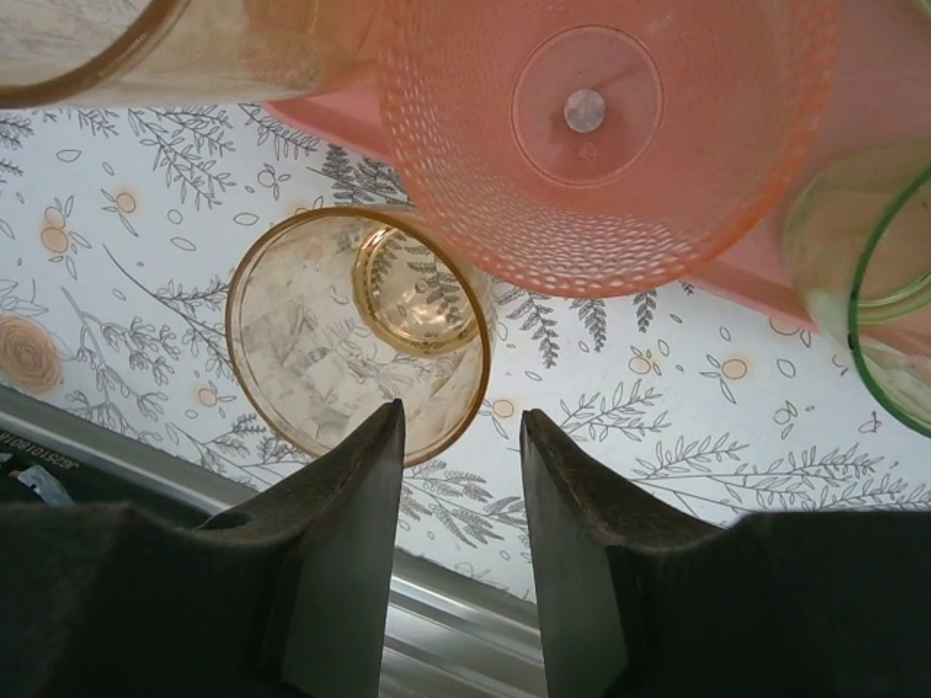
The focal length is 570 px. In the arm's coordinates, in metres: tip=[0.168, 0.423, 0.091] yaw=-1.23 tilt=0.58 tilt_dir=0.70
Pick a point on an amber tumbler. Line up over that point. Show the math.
Amber tumbler: pixel (349, 341)
Spot straight below the gripper: (464, 415)
Error right in the picture ≈ -0.066 m
Error up in the picture ≈ -0.009 m, after correcting for the viewing angle (in raw pixels, the point is above the landing spot)
Picture right, in the arm's axes = (cos(yaw), sin(yaw)) = (cos(-1.23), sin(-1.23)) = (0.334, -0.942)
Picture up, in the arm's axes = (-sin(yaw), cos(yaw)) = (0.942, 0.334)
Move = error right × picture right + error up × picture up = -0.066 × (0.334, -0.942) + (-0.009) × (0.942, 0.334) = (-0.031, 0.059) m
New position = tip + move = (0.168, 0.423) + (-0.031, 0.059) = (0.137, 0.482) m
Length of the move = √((-0.031)² + 0.059²) = 0.067 m
Lined up before moving (within 0.02 m)? 0.067 ≥ 0.02, so no
